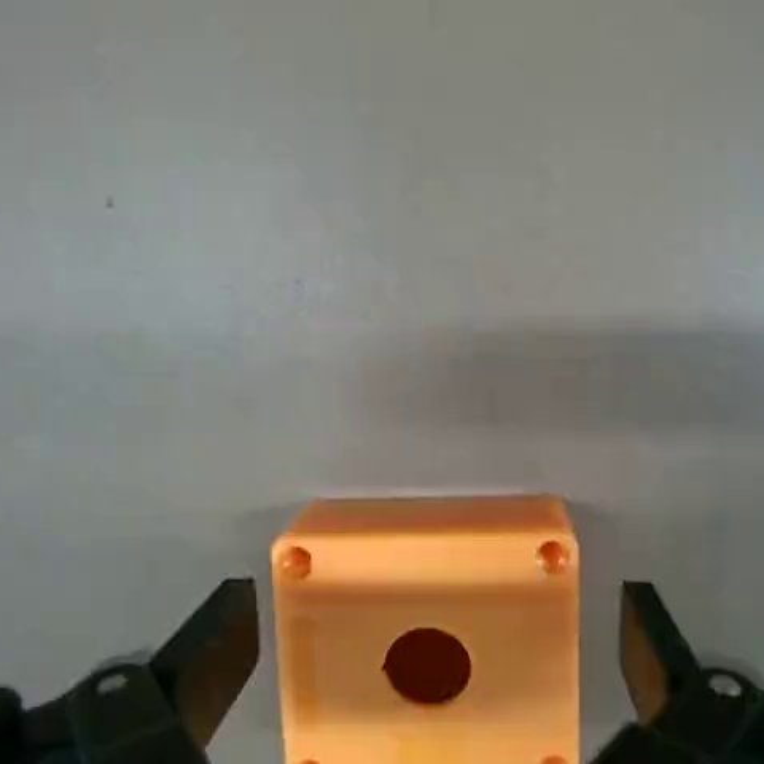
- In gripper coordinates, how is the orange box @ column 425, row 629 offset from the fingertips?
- 0.4 cm to the left, then 1.0 cm down, then 0.0 cm back
